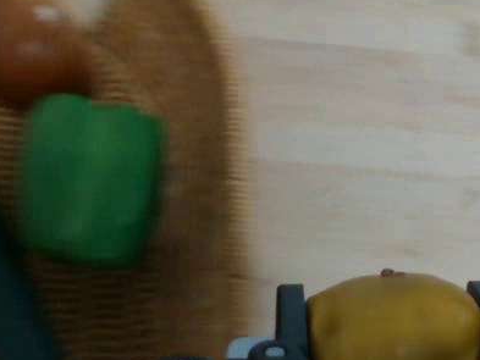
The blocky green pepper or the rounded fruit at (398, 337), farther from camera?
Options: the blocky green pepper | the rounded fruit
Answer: the blocky green pepper
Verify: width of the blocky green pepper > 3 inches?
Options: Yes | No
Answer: No
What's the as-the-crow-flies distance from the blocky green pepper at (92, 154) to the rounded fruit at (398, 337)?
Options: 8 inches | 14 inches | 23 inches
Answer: 8 inches
